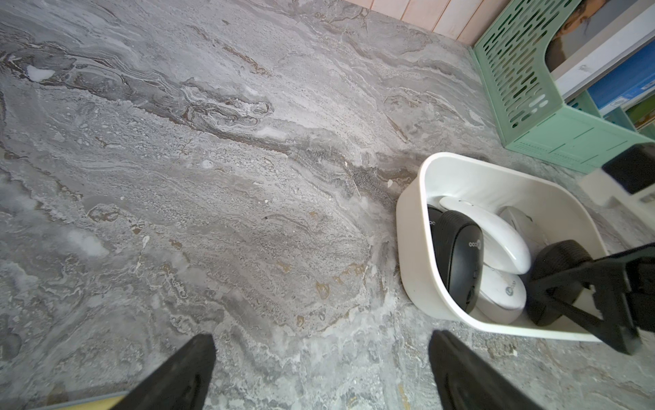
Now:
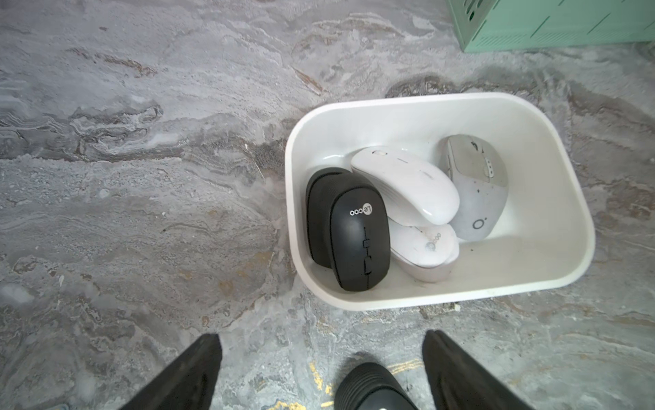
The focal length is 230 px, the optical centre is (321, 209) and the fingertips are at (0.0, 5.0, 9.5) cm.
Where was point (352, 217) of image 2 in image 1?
[466, 248]
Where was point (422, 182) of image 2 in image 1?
[510, 235]
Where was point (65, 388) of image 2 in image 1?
[129, 371]
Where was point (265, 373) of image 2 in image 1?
[357, 389]
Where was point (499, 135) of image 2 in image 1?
[544, 215]
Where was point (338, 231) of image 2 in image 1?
[455, 257]
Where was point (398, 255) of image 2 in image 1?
[481, 293]
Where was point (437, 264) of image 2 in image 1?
[514, 307]
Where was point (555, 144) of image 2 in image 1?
[594, 231]
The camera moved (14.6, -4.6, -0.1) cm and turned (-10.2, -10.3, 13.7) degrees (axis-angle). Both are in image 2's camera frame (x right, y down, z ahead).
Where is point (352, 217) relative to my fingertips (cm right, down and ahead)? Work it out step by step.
Match in image 1: (466, 248)
Lens distortion: small
Corrected for the turn = (466, 248) rotated by (10.2, 10.3, -13.7) degrees = (533, 164)
Shift in x = 533 - 352 = 181 px
Pixels from centre = 533 - 321 = 212 px
Depth = (focal length · move right - pixels from centre · move ahead) / shift = (230 · 14.6 - 212 · (-0.1)) / 181 = (3358 - (-21.2)) / 181 = 3379.2 / 181 = 18.7 cm
Right of the camera = (x - centre x) · depth / focal length = (352 - 321) · 18.7 / 230 = 2.5 cm
Down from the camera = (y - centre y) · depth / focal length = (217 - 209) · 18.7 / 230 = 0.7 cm
Offset = (right, down, depth) - fingertips = (2.5, 0.7, 18.7) - (0.0, 5.0, 9.5) = (2.5, -4.3, 9.2) cm
Would closing now pinch that exact spot? no
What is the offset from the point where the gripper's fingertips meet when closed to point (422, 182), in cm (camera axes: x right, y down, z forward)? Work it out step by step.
Match in image 1: (510, 235)
Lens distortion: small
Corrected for the turn = (510, 235) rotated by (10.2, 10.3, -13.7) degrees = (592, 134)
Shift in x = 592 - 422 = 170 px
Pixels from centre = 592 - 321 = 271 px
Depth = (focal length · move right - pixels from centre · move ahead) / shift = (230 · 14.6 - 271 · (-0.1)) / 170 = (3358 - (-27.1)) / 170 = 3385.1 / 170 = 19.9 cm
Right of the camera ≈ 8.8 cm
Down from the camera ≈ -2.1 cm
Offset = (right, down, depth) - fingertips = (8.8, -2.1, 19.9) - (0.0, 5.0, 9.5) = (8.8, -7.1, 10.4) cm
Would closing now pinch that exact spot? no
